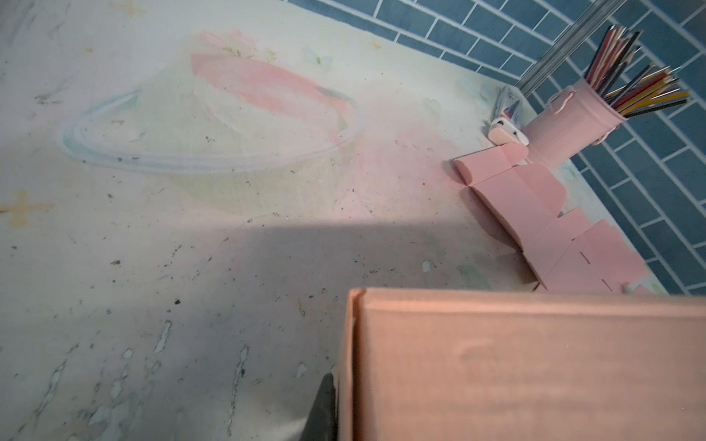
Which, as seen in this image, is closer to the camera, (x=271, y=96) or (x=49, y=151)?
(x=49, y=151)

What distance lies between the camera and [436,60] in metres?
0.51

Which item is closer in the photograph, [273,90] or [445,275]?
[445,275]

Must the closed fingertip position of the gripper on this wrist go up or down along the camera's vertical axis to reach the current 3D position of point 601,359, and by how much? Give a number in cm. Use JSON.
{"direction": "up", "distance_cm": 1.9}

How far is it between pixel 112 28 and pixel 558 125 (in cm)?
59.4

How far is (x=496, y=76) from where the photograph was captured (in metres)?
0.65

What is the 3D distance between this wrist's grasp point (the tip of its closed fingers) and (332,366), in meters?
0.08

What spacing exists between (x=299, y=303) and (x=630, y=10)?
87.0 cm

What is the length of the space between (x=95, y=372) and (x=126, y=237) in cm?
7.3

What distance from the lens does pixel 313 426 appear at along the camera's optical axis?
69mm

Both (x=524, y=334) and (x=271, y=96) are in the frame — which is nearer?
(x=524, y=334)

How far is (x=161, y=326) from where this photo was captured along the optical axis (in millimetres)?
145

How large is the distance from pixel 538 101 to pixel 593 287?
0.55 meters

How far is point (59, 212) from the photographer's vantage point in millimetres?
151

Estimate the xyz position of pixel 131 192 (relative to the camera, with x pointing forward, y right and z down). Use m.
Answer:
(0.172, -0.147, -0.032)

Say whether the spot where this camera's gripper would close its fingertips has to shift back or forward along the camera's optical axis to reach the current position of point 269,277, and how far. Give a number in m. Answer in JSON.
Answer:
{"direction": "forward", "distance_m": 0.088}

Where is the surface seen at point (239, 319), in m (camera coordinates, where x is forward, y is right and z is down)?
(0.162, -0.068, 0.048)

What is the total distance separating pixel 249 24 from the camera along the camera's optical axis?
310 mm

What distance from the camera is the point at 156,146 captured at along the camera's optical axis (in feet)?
0.63

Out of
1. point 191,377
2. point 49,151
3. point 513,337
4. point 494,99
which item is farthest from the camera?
point 494,99

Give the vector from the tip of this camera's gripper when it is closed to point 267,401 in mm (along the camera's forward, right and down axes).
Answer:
(55, -45, 39)

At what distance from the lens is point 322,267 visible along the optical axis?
20.2 cm

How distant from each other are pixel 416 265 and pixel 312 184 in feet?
0.41

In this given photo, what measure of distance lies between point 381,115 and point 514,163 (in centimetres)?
25.9

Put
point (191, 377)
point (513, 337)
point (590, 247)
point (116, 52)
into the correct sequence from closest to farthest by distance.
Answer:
point (513, 337)
point (191, 377)
point (116, 52)
point (590, 247)

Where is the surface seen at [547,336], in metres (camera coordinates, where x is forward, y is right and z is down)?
(0.072, 0.060, 0.026)

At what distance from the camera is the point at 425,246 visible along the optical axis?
10.13 inches
